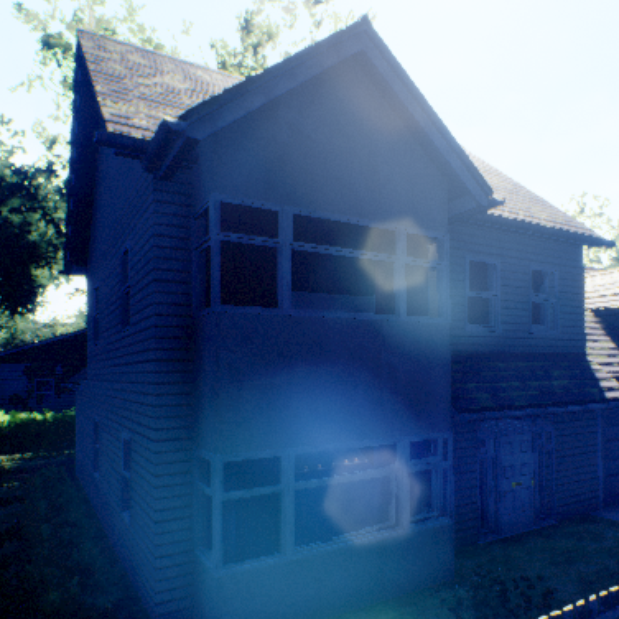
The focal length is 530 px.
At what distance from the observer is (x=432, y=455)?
10.0 m

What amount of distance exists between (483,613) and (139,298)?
737 cm

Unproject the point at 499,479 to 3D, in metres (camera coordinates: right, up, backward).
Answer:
(4.13, -3.70, -10.69)

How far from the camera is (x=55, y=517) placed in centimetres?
1165

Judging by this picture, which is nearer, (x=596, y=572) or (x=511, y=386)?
(x=596, y=572)

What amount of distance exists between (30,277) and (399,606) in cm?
3738

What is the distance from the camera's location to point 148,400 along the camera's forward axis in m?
8.33

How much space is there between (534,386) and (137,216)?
26.6ft

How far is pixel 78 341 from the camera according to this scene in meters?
34.7

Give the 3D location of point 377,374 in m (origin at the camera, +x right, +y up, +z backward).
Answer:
(1.12, -1.05, -8.32)

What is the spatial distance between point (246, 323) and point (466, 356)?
5.21 m

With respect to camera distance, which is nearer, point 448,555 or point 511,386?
point 448,555

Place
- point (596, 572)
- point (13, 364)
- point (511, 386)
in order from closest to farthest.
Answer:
point (596, 572) < point (511, 386) < point (13, 364)

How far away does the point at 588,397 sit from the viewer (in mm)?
10521

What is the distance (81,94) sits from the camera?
13.9m

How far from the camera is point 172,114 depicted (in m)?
9.68

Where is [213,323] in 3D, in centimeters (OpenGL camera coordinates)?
(-125, -22, -737)

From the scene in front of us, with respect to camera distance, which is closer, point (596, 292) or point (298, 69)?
point (298, 69)

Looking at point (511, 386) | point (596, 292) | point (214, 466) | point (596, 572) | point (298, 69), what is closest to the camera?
point (214, 466)

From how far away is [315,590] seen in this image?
7.44 meters

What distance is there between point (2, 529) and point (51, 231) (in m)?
25.3

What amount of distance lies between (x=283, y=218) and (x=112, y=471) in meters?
7.29

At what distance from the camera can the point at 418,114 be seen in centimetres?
857
